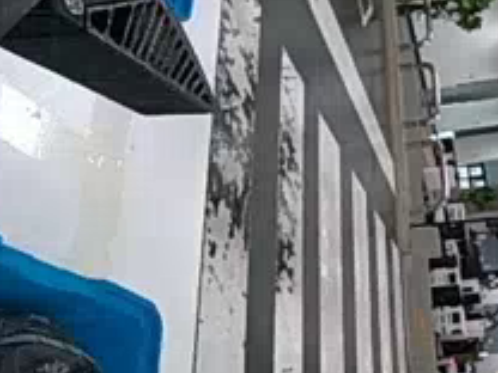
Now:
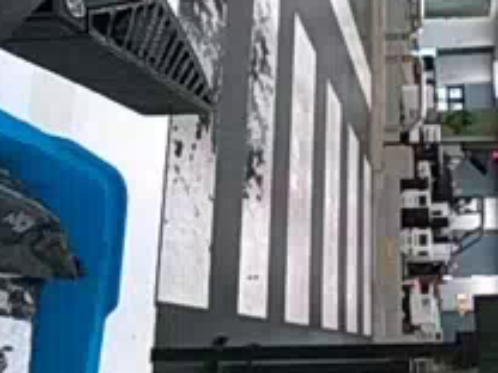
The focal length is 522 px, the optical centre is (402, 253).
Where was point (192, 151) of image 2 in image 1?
[225, 251]
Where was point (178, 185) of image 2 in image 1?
[212, 284]
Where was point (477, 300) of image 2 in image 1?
out of view
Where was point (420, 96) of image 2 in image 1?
[442, 177]
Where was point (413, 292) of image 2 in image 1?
[449, 372]
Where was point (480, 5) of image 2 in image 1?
[492, 88]
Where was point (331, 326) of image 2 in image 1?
out of view
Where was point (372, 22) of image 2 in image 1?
[390, 113]
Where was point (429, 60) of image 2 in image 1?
[448, 143]
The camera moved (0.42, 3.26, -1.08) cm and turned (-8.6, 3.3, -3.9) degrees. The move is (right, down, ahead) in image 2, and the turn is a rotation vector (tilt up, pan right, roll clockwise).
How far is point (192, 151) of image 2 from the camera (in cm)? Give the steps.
In image 1: (225, 251)
Lens distortion: small
With the camera's turn undone = (225, 251) rotated by (8.6, -3.3, 3.9) degrees = (191, 158)
Shift in y = 158 - 151 = 7 px, too small to triangulate
Estimated depth ≈ 224.0 cm
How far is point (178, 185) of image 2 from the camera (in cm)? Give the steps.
In image 1: (212, 284)
Lens distortion: small
With the camera's turn undone = (212, 284) rotated by (8.6, -3.3, 3.9) degrees = (177, 191)
Shift in y = 191 - 185 = 6 px, too small to triangulate
Estimated depth ≈ 211.2 cm
